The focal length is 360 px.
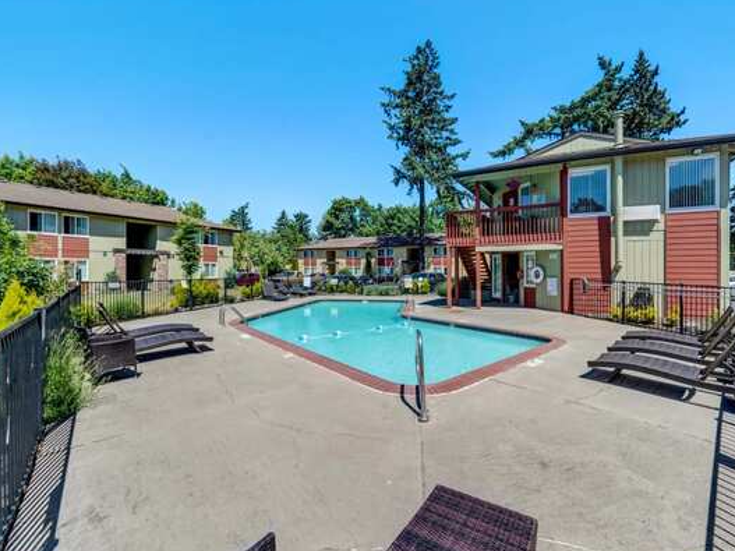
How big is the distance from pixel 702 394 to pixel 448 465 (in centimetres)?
464

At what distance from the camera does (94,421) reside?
5136 millimetres

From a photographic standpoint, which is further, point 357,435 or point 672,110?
point 672,110

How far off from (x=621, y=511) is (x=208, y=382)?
6205mm

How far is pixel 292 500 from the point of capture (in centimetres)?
322

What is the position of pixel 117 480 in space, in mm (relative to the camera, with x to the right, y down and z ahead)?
(-2327, 1935, 3685)

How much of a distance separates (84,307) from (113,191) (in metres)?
35.9

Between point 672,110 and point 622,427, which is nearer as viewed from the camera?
point 622,427

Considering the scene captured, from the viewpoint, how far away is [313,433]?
4493 millimetres

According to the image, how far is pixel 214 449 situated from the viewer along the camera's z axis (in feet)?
13.9

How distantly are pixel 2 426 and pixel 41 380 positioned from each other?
202cm

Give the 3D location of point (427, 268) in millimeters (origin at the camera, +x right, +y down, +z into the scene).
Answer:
(7222, -847, 41605)

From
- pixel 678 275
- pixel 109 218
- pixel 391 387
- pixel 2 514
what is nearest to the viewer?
pixel 2 514

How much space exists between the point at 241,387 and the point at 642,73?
42750 millimetres

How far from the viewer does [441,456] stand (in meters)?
3.78

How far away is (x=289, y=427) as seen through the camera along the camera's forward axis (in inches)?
185

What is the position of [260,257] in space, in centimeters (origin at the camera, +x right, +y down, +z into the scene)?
(-1259, -223, 4504)

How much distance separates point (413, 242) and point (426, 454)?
33344 millimetres

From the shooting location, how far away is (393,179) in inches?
1265

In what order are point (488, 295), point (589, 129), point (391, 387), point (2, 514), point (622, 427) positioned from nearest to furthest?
point (2, 514) → point (622, 427) → point (391, 387) → point (488, 295) → point (589, 129)

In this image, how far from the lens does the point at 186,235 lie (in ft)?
65.5

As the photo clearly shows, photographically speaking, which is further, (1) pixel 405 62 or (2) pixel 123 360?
(1) pixel 405 62

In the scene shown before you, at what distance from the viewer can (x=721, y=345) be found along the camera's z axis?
646 centimetres
